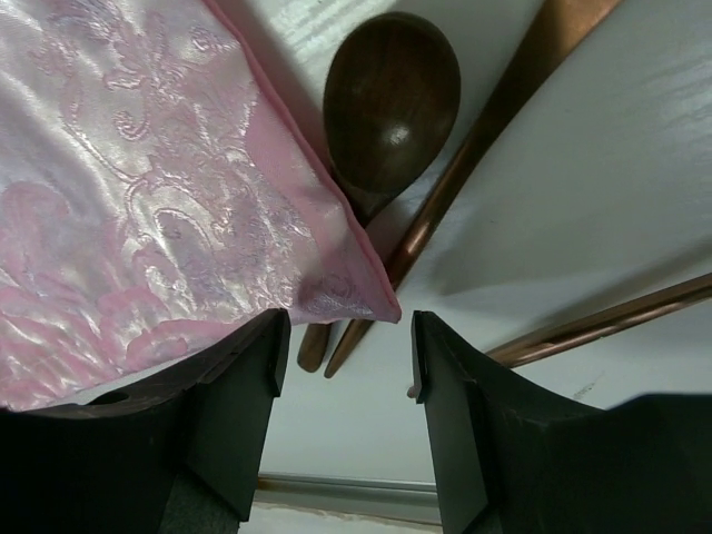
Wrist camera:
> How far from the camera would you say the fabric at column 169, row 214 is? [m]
0.150
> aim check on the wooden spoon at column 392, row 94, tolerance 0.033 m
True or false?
False
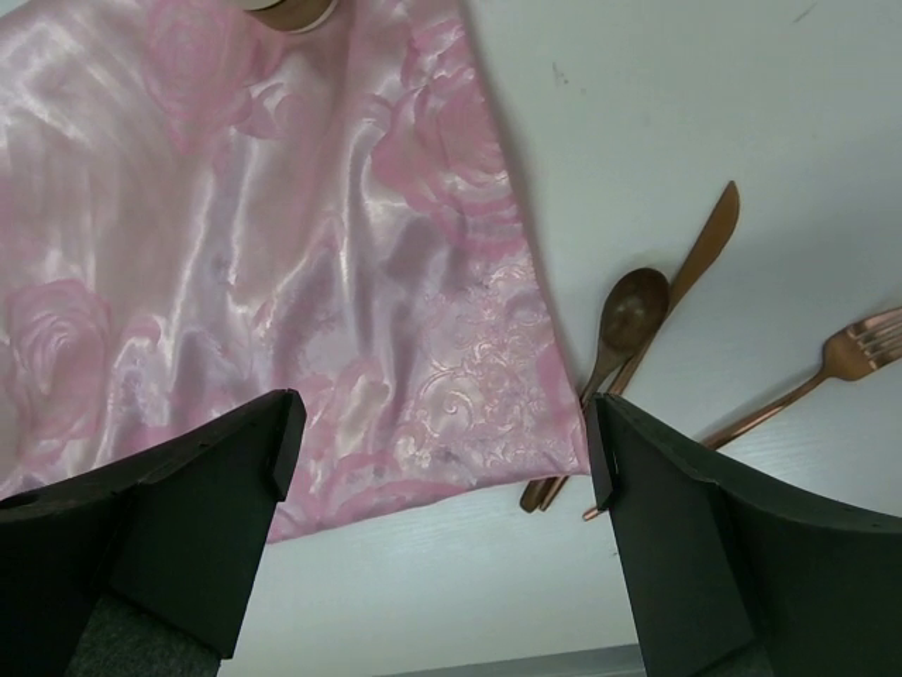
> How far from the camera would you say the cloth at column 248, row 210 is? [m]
0.337
